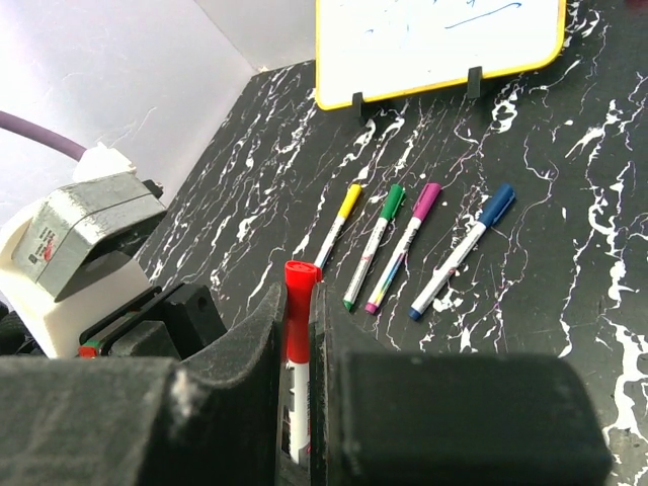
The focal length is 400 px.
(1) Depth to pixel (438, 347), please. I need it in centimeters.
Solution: 31.1
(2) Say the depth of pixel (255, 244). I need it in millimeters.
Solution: 517
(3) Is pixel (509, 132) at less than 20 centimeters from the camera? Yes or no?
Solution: no
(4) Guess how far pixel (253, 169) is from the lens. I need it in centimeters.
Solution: 62.2
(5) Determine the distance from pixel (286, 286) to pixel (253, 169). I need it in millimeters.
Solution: 507
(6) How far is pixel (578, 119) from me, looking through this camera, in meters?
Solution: 0.342
